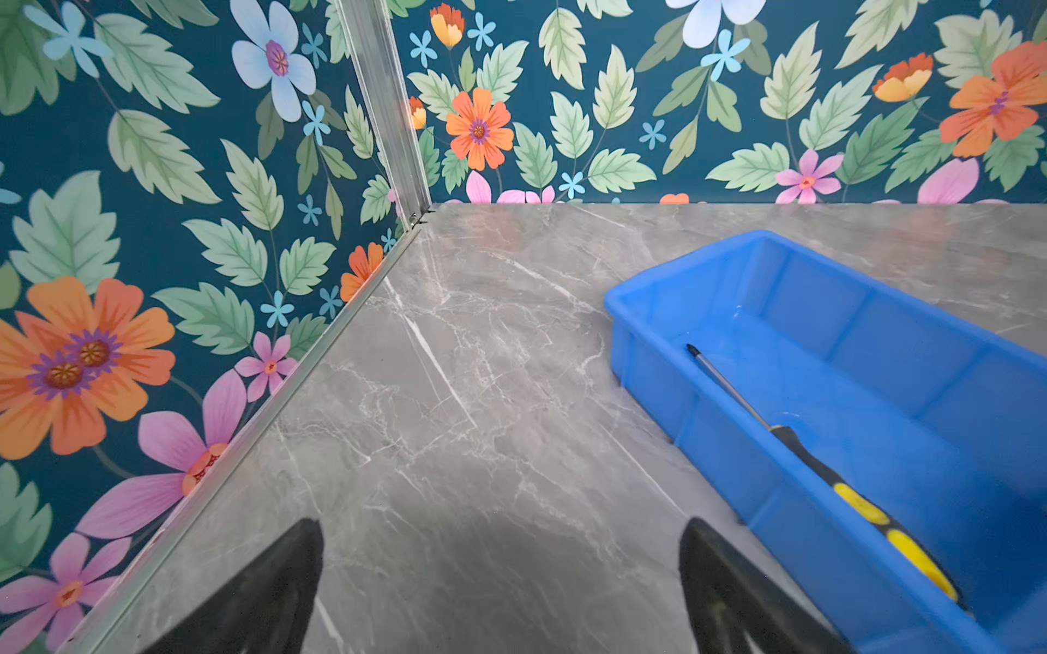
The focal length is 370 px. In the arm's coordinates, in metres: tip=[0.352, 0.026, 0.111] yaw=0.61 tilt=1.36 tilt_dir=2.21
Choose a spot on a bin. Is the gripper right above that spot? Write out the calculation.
Bin: at (849, 316)
Going straight down, the gripper lands at: (530, 651)
Offset right in the image ≈ 0.203 m
Offset up in the image ≈ 0.131 m
Image right, in the arm's axes = (cos(yaw), sin(yaw)) = (cos(0.61), sin(0.61)) = (0.820, 0.573)
Image up, in the arm's axes = (-sin(yaw), cos(yaw)) = (-0.573, 0.820)
Move = offset right × image right + offset up × image up = 0.203 × (0.820, 0.573) + 0.131 × (-0.573, 0.820) = (0.091, 0.224) m
Goal = tip + move = (0.352, 0.026) + (0.091, 0.224) = (0.443, 0.250) m
Distance to move = √(0.091² + 0.224²) = 0.242 m
Lined up (within 0.02 m)? 0.242 ≥ 0.02, so no
